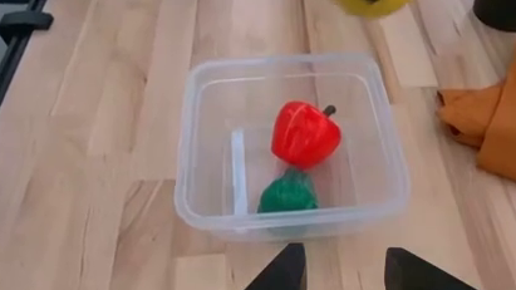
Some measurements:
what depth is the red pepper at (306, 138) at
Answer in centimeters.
Looks like 34.8 cm.
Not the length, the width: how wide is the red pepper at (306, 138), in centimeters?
About 5.8 cm, judging by the image.
